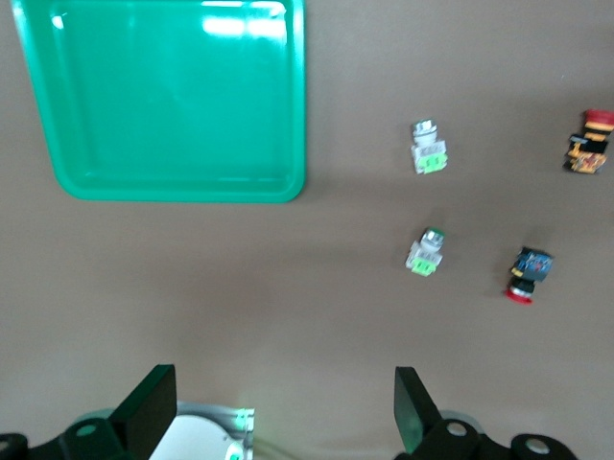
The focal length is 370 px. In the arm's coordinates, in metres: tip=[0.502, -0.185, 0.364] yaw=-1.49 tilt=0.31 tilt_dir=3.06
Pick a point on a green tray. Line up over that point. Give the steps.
Green tray: at (171, 100)
Going straight down, the gripper lands at: (315, 176)
Gap right in the picture ≈ -0.185 m
Gap up in the picture ≈ 0.101 m
Picture right, in the arm's axes = (cos(yaw), sin(yaw)) = (cos(-1.49), sin(-1.49)) = (0.081, -0.997)
Picture up, in the arm's axes = (-sin(yaw), cos(yaw)) = (0.997, 0.081)
Move = gap right × picture right + gap up × picture up = -0.185 × (0.081, -0.997) + 0.101 × (0.997, 0.081) = (0.086, 0.193) m
Target = tip + move = (0.502, -0.185) + (0.086, 0.193) = (0.588, 0.008) m
Length of the move = √(0.086² + 0.193²) = 0.211 m
Lined up before moving (within 0.02 m)? 0.211 ≥ 0.02, so no
